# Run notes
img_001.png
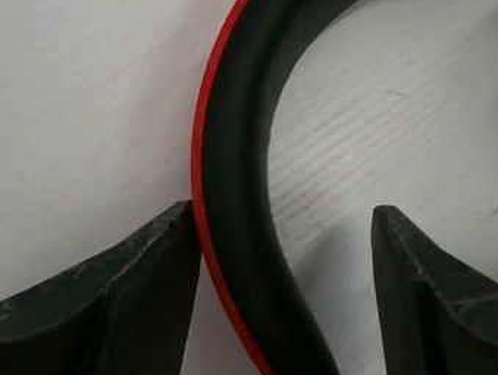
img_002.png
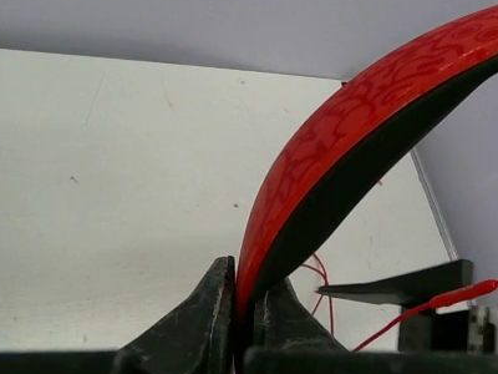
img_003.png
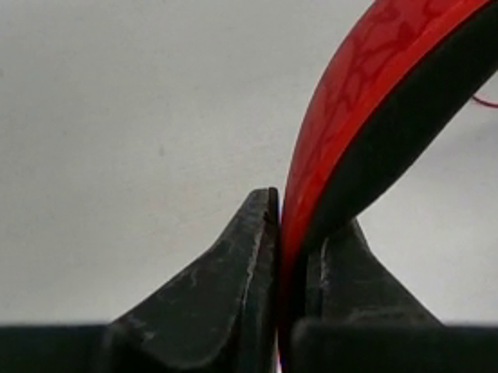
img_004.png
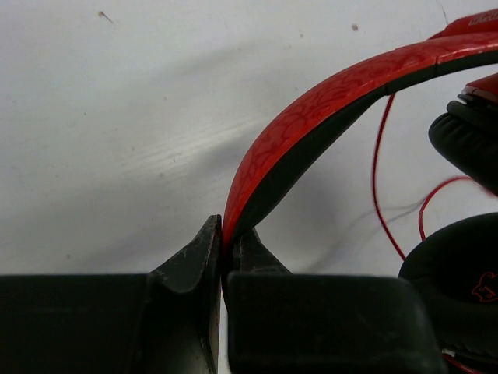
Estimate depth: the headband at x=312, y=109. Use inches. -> about 3.7 inches
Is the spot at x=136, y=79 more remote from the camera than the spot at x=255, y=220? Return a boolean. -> true
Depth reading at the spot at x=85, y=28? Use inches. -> about 8.0 inches
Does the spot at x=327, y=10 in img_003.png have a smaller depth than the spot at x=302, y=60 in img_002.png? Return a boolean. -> true
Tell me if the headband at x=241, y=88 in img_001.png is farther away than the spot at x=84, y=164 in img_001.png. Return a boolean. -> false
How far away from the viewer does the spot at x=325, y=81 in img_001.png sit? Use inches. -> about 6.6 inches
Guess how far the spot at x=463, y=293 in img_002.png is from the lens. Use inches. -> about 12.9 inches
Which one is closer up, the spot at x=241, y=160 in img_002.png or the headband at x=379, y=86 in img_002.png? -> the headband at x=379, y=86 in img_002.png
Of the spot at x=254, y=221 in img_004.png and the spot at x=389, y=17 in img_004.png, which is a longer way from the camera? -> the spot at x=389, y=17 in img_004.png
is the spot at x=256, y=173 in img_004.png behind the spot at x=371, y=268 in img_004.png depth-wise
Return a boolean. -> false
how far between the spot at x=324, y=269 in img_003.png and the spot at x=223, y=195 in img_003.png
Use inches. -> about 17.3 inches
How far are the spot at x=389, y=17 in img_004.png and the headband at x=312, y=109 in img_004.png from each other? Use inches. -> about 10.1 inches
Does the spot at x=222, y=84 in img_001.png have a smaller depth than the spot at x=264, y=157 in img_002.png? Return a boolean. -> true
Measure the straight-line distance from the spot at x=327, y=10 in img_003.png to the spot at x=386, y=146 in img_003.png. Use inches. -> about 19.4 inches
